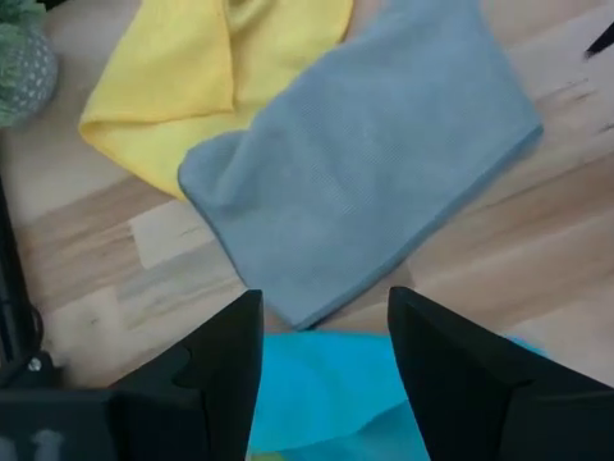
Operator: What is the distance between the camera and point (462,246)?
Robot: ~28.3 cm.
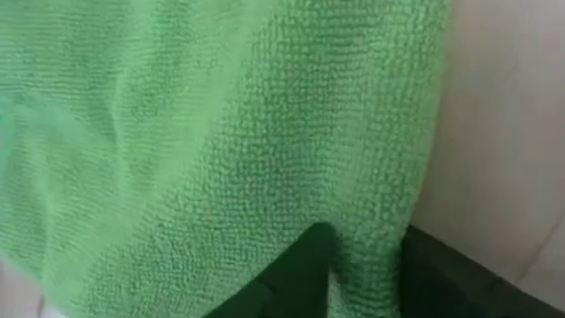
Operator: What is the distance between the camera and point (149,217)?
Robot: ~13.5 cm.
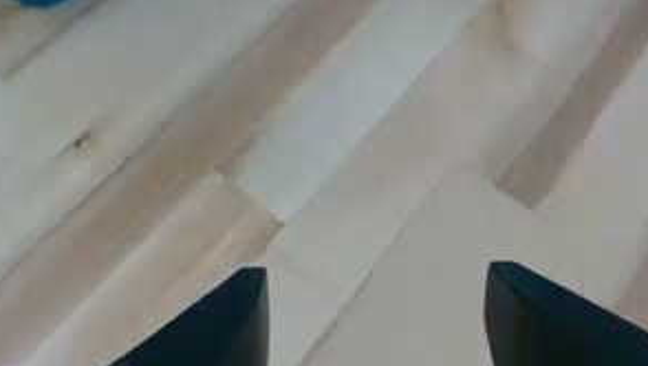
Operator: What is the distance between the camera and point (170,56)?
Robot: ~36.4 cm.
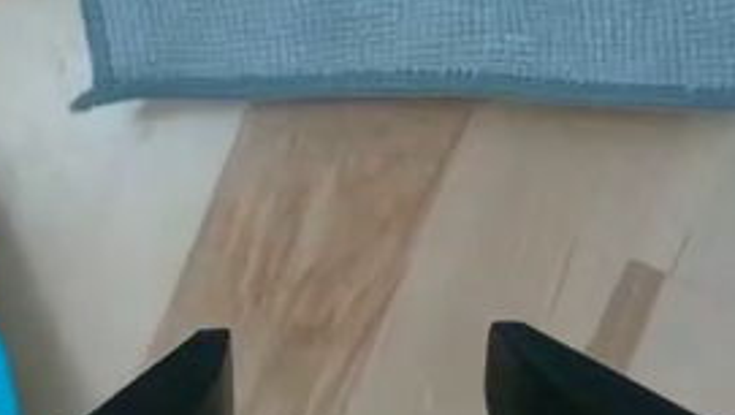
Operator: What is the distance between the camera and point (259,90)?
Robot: ~19.4 cm.
